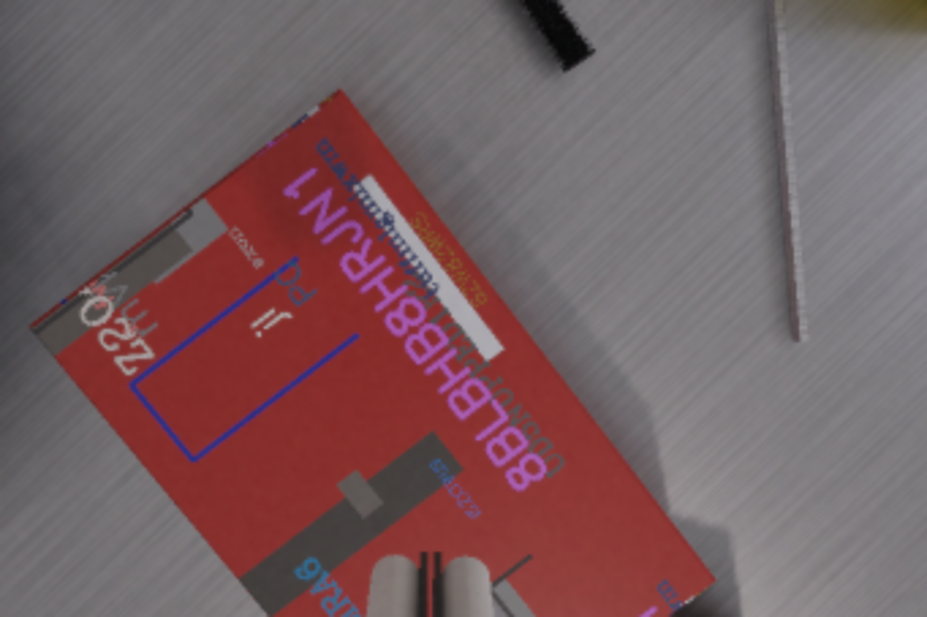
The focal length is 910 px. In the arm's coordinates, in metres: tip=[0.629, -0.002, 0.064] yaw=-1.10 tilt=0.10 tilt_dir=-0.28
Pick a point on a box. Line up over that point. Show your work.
Box: pixel (368, 419)
Going straight down, the gripper lands at: (415, 476)
Offset right in the image: about -0.008 m
Offset up in the image: about 0.011 m
Image right, in the arm's axes = (cos(yaw), sin(yaw)) = (cos(-1.10), sin(-1.10)) = (0.454, -0.891)
Image up, in the arm's axes = (-sin(yaw), cos(yaw)) = (0.891, 0.454)
Move = offset right * image right + offset up * image up = -0.008 * (0.454, -0.891) + 0.011 * (0.891, 0.454) = (0.006, 0.012) m
Goal = tip + move = (0.629, -0.002) + (0.006, 0.012) = (0.635, 0.010) m
Length of the move = sqrt(0.006^2 + 0.012^2) = 0.013 m
Lined up before the move (within 0.02 m)? 0.013 < 0.02, so yes
